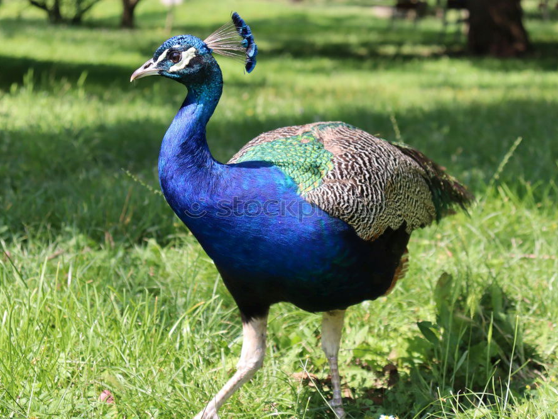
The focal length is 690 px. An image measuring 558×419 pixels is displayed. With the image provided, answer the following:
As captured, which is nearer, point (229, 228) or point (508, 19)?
point (229, 228)

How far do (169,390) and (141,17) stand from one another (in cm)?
2011

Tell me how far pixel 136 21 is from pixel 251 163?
18.8m

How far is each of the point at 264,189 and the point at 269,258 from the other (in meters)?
0.22

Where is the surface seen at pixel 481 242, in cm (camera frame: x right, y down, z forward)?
(113, 18, 386)

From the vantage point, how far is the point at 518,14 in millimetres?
12315

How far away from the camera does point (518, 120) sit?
6484 millimetres

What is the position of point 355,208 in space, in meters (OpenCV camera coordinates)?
(0.26, 0.00, 2.36)

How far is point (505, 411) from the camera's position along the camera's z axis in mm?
2526

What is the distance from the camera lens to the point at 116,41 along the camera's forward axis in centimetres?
1212

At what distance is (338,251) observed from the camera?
2301 millimetres

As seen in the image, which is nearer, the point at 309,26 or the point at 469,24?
the point at 469,24

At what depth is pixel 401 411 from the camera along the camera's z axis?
2.79 metres

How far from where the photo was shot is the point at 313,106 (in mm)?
6979

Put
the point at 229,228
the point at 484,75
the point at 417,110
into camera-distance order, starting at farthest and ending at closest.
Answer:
the point at 484,75 > the point at 417,110 > the point at 229,228

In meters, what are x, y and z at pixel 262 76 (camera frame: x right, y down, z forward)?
(-0.21, -1.77, 9.27)

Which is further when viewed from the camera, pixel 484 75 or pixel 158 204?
pixel 484 75

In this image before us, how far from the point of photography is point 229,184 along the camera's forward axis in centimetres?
223

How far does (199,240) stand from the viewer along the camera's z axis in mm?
2341

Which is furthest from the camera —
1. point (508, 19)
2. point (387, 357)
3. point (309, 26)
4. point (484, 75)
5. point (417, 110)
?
point (309, 26)

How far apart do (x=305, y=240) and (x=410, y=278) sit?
4.72 ft

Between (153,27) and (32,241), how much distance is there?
15.0 metres

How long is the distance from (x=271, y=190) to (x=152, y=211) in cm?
185
